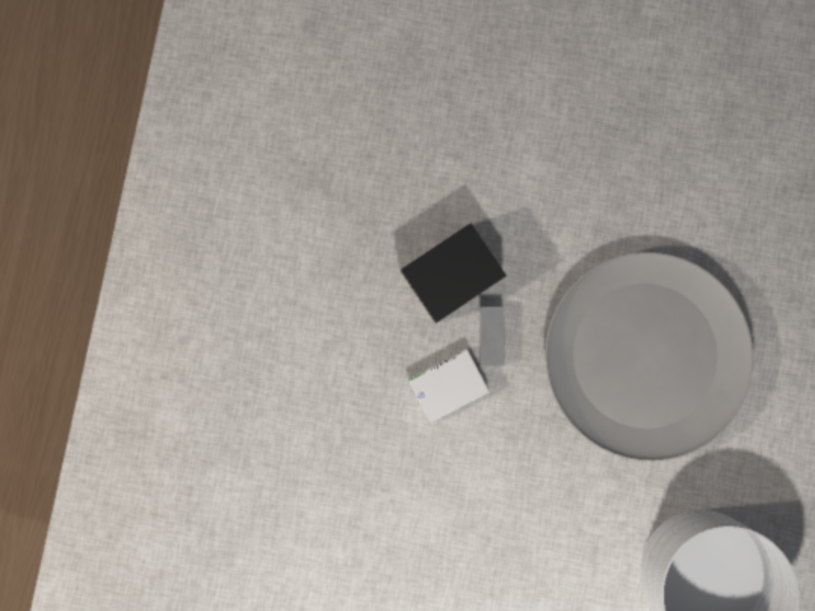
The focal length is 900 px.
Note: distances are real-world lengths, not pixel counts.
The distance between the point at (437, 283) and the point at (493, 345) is 9.0cm.
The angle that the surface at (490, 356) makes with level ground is 0°.
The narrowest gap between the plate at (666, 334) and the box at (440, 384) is 6.2cm.
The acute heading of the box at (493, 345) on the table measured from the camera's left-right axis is 90°.
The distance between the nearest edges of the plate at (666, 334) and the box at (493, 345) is 4.2cm.
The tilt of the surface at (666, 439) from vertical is 70°.
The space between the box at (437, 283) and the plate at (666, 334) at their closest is 6.2cm.
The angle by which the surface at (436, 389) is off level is 0°.
